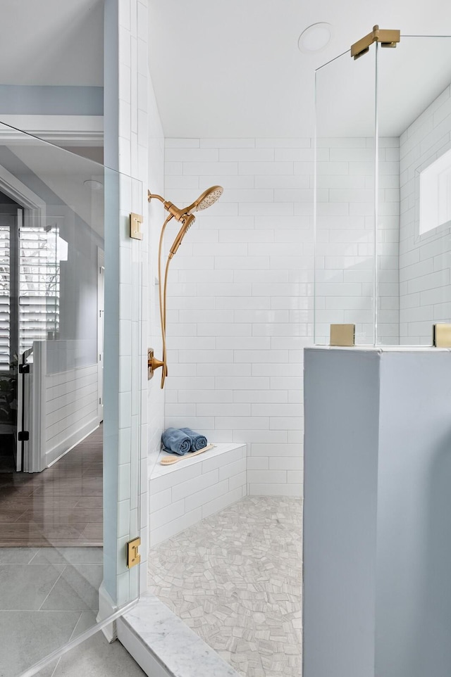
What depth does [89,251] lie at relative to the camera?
1383mm

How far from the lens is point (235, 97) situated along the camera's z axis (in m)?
2.26

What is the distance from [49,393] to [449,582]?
1155 mm

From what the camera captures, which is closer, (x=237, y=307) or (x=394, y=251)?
(x=394, y=251)

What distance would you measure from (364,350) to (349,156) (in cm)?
48

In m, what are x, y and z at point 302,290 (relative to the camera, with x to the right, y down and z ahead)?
(0.54, -0.33, 2.76)

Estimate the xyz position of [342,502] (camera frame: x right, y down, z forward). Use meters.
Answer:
(0.25, 0.35, 0.83)

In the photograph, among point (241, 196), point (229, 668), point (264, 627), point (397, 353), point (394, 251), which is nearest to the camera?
point (397, 353)

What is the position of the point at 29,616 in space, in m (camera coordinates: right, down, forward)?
(-0.59, 0.84, 1.18)

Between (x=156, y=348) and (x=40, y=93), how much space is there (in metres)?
1.47

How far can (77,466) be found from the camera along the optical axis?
1363mm

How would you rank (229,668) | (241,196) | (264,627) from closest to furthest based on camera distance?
(229,668)
(264,627)
(241,196)

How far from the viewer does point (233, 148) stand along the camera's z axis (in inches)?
108

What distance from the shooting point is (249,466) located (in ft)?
8.96

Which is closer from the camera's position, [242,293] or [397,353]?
[397,353]

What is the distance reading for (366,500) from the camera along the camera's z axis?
0.77m

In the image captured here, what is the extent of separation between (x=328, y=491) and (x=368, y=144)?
78cm

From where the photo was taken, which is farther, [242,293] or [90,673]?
[242,293]

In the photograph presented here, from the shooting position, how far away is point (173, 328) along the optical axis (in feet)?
8.98

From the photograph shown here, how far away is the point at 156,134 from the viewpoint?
2.34 meters

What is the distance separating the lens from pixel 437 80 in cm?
87

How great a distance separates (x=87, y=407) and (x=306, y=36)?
1.85 meters

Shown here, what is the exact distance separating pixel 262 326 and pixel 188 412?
0.79 m
